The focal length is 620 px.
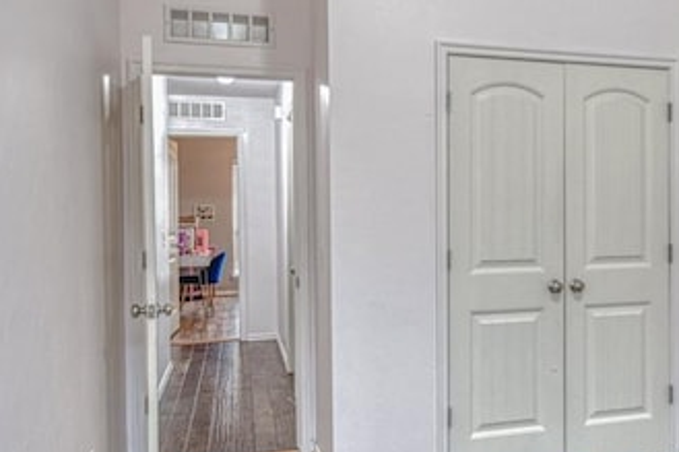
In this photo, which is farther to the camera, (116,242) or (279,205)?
(279,205)

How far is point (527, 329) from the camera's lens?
312 cm

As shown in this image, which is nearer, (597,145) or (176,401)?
(597,145)

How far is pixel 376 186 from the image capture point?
294cm

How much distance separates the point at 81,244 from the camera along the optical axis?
2.54m

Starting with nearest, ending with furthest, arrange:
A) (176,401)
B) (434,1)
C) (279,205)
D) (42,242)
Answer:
(42,242), (434,1), (176,401), (279,205)

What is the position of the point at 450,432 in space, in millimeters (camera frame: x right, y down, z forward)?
(564, 1008, 3061)

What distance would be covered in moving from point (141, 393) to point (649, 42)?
11.0 feet

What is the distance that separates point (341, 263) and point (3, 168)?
5.04ft

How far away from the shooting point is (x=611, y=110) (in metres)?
3.14

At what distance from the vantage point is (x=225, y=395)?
4775 millimetres

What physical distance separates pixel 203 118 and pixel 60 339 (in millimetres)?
4585

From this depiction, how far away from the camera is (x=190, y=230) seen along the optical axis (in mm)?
9733

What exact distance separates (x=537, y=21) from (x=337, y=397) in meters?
2.11

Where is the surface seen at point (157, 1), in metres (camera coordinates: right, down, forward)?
(-0.93, -1.19, 3.35)

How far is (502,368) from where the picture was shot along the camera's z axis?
3108 millimetres

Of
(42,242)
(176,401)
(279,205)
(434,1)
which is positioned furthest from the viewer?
(279,205)

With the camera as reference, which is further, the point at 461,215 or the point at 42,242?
the point at 461,215

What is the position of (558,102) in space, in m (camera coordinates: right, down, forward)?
(1.15, -0.65, 3.08)

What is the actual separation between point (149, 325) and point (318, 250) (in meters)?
0.93

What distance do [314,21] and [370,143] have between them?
85cm

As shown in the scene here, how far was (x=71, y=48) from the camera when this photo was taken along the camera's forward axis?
237cm

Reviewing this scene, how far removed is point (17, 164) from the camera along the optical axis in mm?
1803
